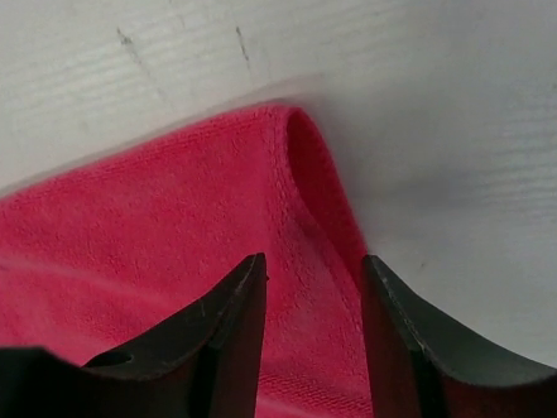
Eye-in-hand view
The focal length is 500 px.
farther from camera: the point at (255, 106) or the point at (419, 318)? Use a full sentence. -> Comparing the point at (419, 318) and the point at (255, 106), the more distant object is the point at (255, 106).
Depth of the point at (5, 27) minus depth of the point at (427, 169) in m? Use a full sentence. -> Relative to the camera, the point at (5, 27) is deeper than the point at (427, 169) by 0.026 m.
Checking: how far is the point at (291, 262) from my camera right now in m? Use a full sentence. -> The estimated depth of the point at (291, 262) from the camera is 0.178 m.
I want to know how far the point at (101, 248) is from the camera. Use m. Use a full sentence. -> The point at (101, 248) appears at a camera distance of 0.207 m.
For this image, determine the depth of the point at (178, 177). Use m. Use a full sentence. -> The camera sees the point at (178, 177) at a depth of 0.184 m.
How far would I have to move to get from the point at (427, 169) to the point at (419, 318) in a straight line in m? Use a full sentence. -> The straight-line distance between the point at (427, 169) and the point at (419, 318) is 0.079 m.
